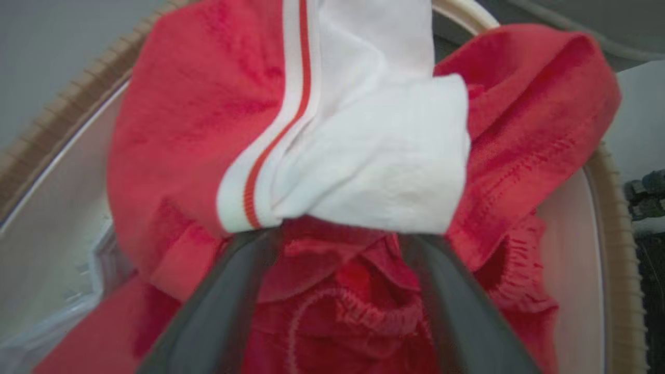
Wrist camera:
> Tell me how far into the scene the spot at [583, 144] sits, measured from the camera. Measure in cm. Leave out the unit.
10.0
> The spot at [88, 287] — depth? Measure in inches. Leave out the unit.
4.1
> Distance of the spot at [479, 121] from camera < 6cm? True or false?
false
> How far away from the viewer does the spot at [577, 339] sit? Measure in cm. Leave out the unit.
10.4
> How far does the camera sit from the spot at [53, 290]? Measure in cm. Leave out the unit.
9.4
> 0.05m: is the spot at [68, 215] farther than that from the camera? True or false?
true
